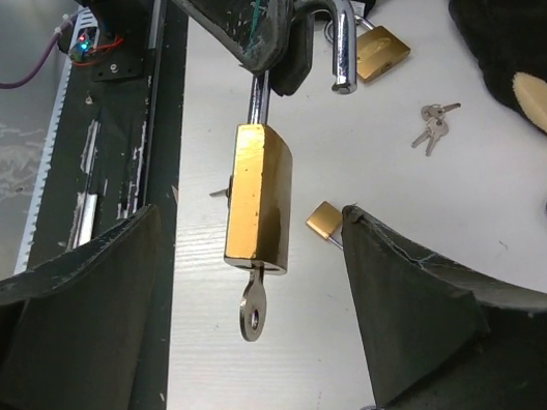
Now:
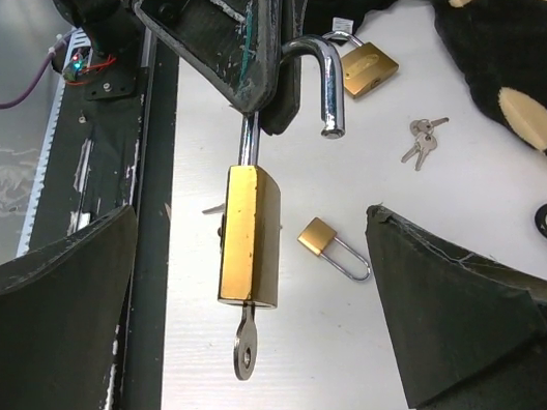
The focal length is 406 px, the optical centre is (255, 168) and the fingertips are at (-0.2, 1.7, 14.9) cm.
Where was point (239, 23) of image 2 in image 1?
out of view
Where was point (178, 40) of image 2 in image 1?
[188, 0]
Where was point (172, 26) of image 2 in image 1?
out of view
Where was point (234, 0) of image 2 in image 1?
out of view
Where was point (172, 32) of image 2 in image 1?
out of view
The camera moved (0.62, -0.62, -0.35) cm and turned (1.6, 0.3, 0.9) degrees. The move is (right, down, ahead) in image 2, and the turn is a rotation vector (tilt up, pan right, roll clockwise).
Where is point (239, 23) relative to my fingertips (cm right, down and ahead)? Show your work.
Match in image 1: out of view, so can't triangulate
Depth ≈ 13.9 cm
Right of the camera = (x - centre x) · depth / focal length = (239 - 255) · 13.9 / 406 = -0.5 cm
Down from the camera = (y - centre y) · depth / focal length = (23 - 168) · 13.9 / 406 = -5.0 cm
From the fingertips = (right, down, depth) - fingertips = (-0.5, -5.0, 13.9) - (-0.2, 1.7, 14.9) = (-0.3, -6.7, -1.0) cm
Between the fingers? no
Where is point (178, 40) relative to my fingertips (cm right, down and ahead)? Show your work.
Match in image 1: (188, 0)
Lens distortion: too large to triangulate
Depth ≈ 15.4 cm
Right of the camera = (x - centre x) · depth / focal length = (178 - 255) · 15.4 / 406 = -2.9 cm
Down from the camera = (y - centre y) · depth / focal length = (40 - 168) · 15.4 / 406 = -4.9 cm
From the fingertips = (right, down, depth) - fingertips = (-2.9, -4.9, 15.4) - (-0.2, 1.7, 14.9) = (-2.7, -6.6, 0.5) cm
Between the fingers? no
